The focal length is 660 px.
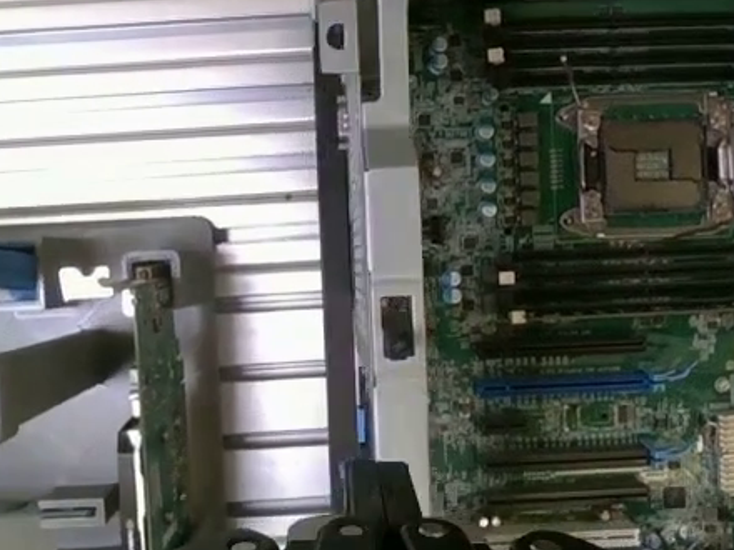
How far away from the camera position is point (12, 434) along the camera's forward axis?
0.234m

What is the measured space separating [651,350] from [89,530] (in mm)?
326

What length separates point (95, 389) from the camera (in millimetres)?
359

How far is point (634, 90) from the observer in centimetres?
36.0

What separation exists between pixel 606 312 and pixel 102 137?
0.969 feet

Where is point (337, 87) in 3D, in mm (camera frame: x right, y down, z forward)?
(-16, -101, 352)

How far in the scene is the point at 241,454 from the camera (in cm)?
37.1

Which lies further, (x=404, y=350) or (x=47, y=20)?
(x=47, y=20)

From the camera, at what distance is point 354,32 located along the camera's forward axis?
21.8 centimetres

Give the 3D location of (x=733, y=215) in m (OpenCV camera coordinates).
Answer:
(0.194, -0.031, 0.359)

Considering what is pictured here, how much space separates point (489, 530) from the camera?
35.3 centimetres

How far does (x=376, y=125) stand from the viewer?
0.717 feet

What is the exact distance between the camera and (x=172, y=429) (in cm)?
32.6

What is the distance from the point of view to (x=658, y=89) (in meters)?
0.361

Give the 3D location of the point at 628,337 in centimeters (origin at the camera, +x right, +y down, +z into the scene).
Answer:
(13.9, 3.3, 35.7)

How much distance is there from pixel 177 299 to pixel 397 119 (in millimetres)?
169

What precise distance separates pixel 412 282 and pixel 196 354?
0.660ft

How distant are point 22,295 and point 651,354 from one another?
0.334 meters

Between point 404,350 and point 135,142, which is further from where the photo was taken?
point 135,142

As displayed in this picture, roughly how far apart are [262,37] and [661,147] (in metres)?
0.226
